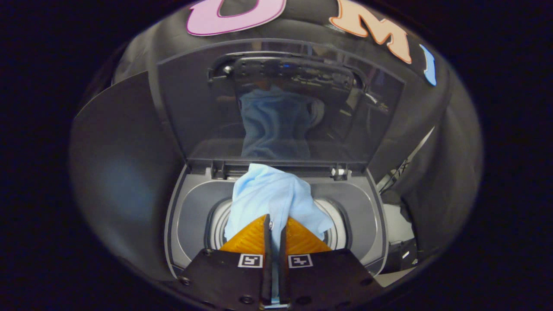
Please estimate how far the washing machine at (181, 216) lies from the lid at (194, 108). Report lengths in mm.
178 mm.

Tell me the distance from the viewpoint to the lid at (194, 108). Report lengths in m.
0.159 m.

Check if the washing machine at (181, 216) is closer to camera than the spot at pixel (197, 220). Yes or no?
Yes.

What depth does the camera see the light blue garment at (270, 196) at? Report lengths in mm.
148 mm.

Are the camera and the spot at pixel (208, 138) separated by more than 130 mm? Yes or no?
Yes.

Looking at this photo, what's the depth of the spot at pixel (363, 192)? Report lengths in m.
0.211 m.

